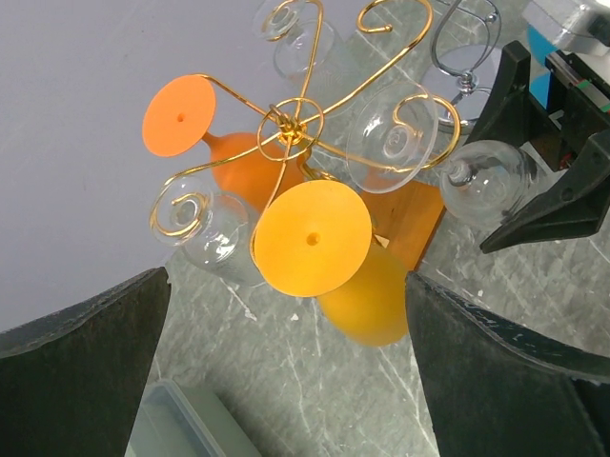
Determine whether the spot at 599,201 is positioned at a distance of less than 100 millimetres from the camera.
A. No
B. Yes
A
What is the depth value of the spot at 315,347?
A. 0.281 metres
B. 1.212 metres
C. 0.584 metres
C
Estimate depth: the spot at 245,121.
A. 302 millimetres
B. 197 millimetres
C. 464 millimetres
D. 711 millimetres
D
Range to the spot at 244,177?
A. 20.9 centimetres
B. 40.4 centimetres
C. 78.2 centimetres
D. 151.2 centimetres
B
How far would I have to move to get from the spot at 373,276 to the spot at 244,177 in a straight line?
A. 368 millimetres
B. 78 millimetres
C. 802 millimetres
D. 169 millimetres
D
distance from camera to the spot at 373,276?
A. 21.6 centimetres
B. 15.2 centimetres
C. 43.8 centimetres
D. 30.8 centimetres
D
